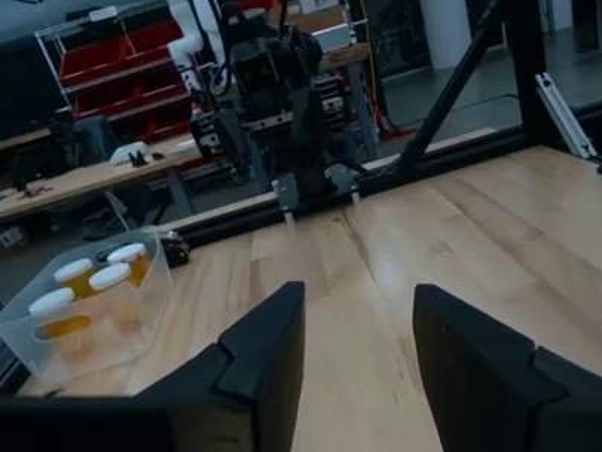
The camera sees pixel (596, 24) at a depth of 4.44 metres.
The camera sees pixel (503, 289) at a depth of 0.43 metres.
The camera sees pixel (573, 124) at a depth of 0.70 metres.
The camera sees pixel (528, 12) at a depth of 0.67 metres.
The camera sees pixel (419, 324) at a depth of 0.10 metres.
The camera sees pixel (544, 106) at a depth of 0.74 metres.
